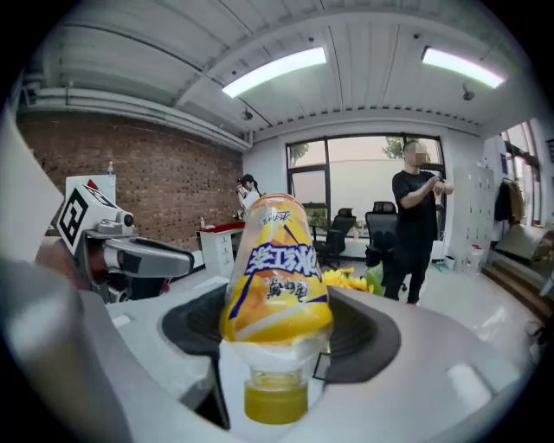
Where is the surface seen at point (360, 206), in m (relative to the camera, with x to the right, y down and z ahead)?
(1.715, -0.300, 2.474)

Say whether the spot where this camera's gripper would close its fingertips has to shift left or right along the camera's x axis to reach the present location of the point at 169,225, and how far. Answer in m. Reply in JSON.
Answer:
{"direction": "left", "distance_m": 1.714}

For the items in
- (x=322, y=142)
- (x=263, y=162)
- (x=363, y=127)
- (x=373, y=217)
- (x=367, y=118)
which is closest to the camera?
(x=373, y=217)

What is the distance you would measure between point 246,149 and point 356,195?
273.9 cm

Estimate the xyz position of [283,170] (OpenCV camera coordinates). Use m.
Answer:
(0.107, -1.128, 2.846)

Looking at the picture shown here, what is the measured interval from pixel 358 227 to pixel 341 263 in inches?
35.29

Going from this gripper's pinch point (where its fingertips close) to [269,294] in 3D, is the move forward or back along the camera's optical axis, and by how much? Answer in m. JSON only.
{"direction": "back", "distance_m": 0.041}

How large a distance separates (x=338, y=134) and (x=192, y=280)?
396.6 cm

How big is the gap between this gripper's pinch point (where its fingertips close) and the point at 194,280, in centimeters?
237.0

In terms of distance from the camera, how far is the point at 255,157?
3049 millimetres

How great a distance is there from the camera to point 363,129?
206.5 cm

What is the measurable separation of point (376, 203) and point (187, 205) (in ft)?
9.622

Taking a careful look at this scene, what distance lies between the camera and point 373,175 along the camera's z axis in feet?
7.456

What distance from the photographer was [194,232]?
6.904 feet

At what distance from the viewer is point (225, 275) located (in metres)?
2.053

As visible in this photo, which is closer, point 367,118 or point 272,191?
point 367,118

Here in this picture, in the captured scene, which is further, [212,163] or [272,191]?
[272,191]

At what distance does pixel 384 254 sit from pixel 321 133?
2.583 metres

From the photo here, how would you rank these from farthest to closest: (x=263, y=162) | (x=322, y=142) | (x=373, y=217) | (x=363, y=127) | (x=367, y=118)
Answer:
(x=263, y=162), (x=322, y=142), (x=363, y=127), (x=367, y=118), (x=373, y=217)

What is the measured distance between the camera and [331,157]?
2.571 meters

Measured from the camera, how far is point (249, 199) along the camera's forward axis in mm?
1853

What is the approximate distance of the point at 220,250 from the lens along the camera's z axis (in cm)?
196.9

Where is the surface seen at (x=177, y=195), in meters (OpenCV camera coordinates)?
(-1.653, -0.405, 1.812)

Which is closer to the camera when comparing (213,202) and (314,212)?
(213,202)

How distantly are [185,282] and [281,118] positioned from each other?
11.571ft

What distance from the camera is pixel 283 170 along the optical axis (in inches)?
112.03

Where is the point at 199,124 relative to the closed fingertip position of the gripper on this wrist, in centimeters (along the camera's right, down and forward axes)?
(-127.3, -161.3, 152.6)
